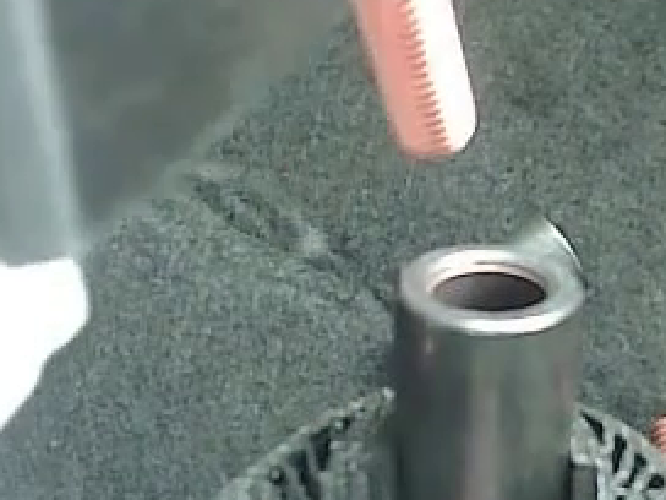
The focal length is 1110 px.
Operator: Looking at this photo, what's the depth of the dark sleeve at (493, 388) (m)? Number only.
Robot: 0.107
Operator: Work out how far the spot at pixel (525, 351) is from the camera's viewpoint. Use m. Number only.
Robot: 0.106
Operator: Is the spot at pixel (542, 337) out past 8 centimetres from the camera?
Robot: yes
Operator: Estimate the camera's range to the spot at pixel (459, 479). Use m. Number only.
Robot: 0.112
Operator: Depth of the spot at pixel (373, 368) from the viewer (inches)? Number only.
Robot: 8.8
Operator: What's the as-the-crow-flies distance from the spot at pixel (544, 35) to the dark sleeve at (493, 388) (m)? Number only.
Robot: 0.159
